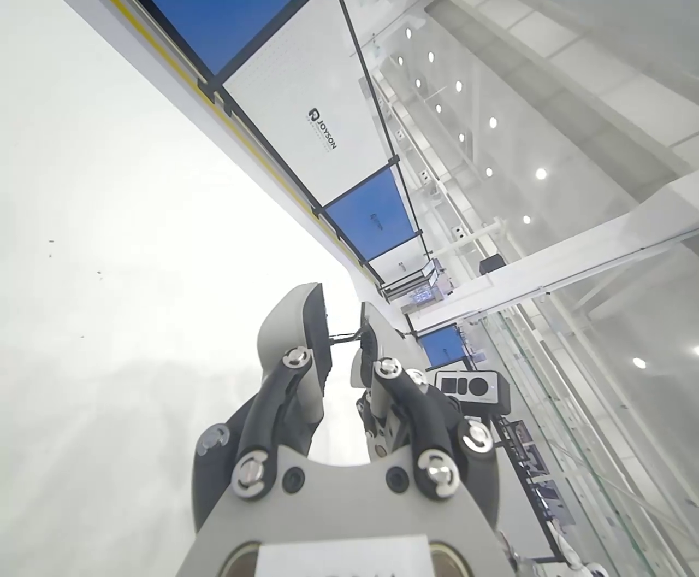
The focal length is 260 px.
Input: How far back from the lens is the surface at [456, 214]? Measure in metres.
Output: About 4.772 metres
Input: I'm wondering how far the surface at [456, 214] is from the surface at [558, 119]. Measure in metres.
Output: About 1.838 metres
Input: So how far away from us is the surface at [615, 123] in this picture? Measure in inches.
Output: About 100.2 inches
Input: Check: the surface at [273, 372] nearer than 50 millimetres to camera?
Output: No
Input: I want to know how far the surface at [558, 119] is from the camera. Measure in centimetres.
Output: About 328.7 centimetres
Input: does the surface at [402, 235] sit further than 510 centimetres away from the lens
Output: No
